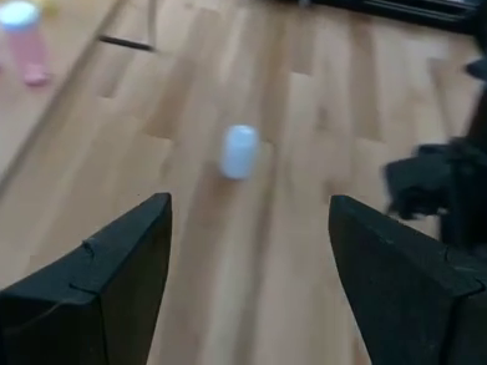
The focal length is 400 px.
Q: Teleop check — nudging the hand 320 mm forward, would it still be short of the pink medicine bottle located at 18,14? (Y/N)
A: N
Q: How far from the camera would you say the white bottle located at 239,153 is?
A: About 432 mm
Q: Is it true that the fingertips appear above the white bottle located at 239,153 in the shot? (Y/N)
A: N
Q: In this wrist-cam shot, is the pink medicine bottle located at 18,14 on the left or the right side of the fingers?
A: Left
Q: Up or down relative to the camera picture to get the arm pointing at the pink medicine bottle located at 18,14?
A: Up
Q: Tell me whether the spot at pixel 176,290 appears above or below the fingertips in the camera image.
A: Below
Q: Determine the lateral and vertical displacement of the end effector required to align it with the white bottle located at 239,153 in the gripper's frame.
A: 8 mm to the right, 102 mm down
